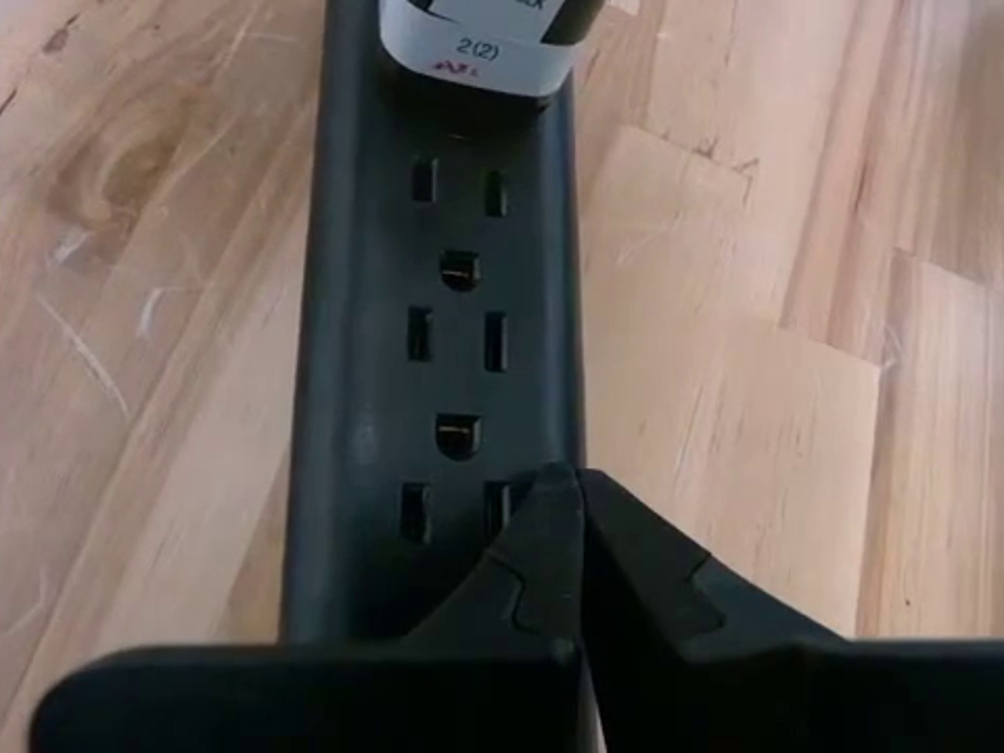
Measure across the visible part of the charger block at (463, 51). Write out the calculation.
Real span ≈ 3.4 cm
Endpoints: (385, 51), (580, 51)
Span in pixels = 580 - 385 = 195 px
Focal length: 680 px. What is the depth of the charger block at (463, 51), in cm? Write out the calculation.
Distance from the camera = focal length · real span / span in pixels = 680 · 3.4 / 195 = 11.9 cm
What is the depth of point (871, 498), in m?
0.166
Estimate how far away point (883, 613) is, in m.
0.159
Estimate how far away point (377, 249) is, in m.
0.117
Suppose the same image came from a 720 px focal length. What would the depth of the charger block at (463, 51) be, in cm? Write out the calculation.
Distance from the camera = focal length · real span / span in pixels = 720 · 3.4 / 195 = 12.6 cm
